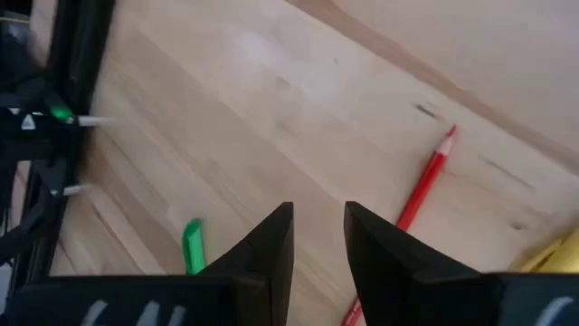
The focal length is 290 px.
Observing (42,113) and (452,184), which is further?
(42,113)

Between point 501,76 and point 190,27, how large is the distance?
0.233 metres

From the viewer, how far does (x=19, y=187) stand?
50.3cm

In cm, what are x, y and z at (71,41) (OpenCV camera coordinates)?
(-25.5, -14.0, 33.2)

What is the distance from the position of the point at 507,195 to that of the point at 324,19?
14.7 cm

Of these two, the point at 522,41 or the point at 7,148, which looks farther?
the point at 7,148

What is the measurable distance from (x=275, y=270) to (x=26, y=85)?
442mm

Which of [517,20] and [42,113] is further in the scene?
[42,113]

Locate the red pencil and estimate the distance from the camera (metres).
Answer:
(421,191), 0.165 metres

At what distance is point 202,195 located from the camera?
0.868 ft

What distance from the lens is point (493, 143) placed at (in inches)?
5.85

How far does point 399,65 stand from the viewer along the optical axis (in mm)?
168

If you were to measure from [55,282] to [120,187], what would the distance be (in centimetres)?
34.6

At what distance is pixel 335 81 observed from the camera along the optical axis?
0.189 m

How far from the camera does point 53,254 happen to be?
17.85 inches

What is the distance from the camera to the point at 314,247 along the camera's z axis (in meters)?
0.209

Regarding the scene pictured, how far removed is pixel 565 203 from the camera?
0.136 m

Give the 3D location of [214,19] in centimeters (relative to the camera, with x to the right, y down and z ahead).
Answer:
(-6.5, -11.7, 23.7)
